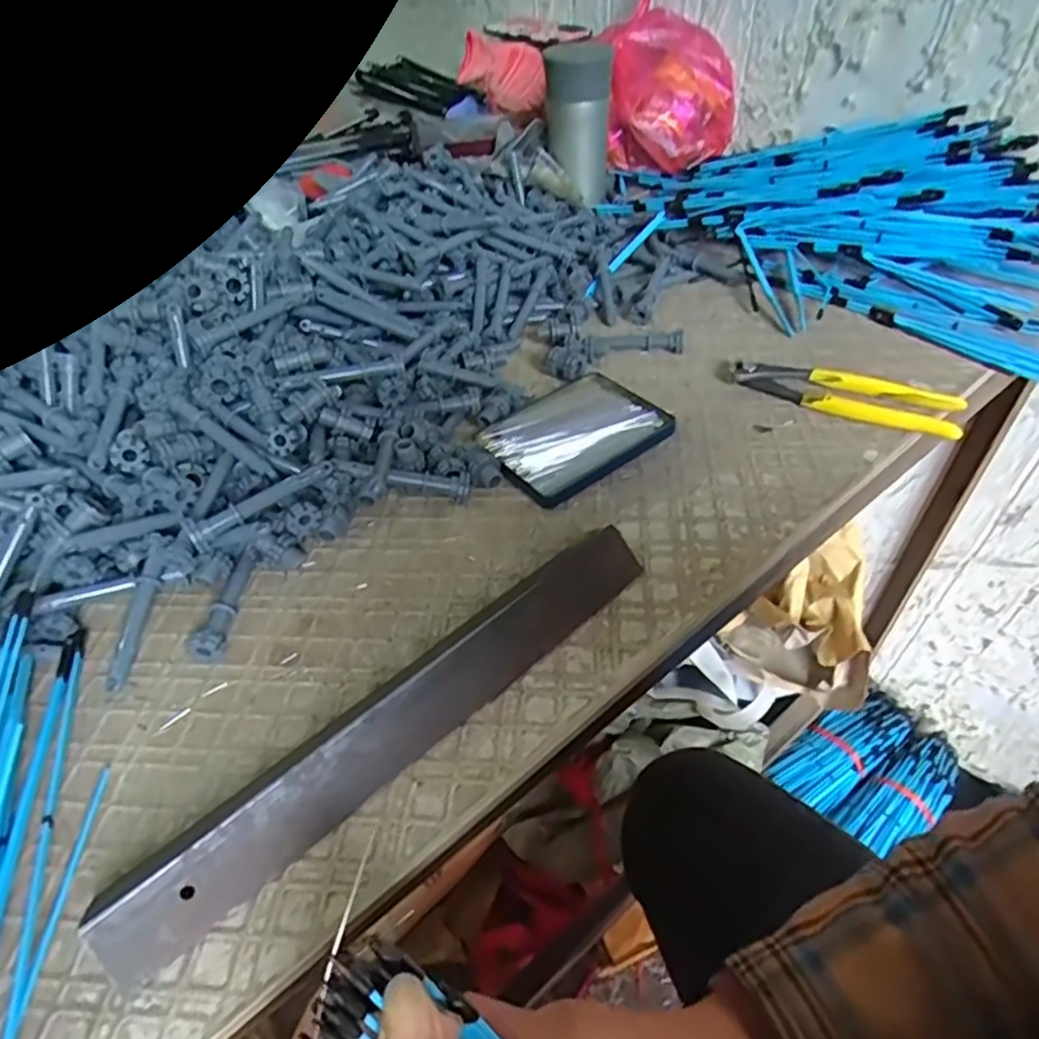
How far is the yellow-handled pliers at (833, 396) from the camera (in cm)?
50.3
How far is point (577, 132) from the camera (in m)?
0.666
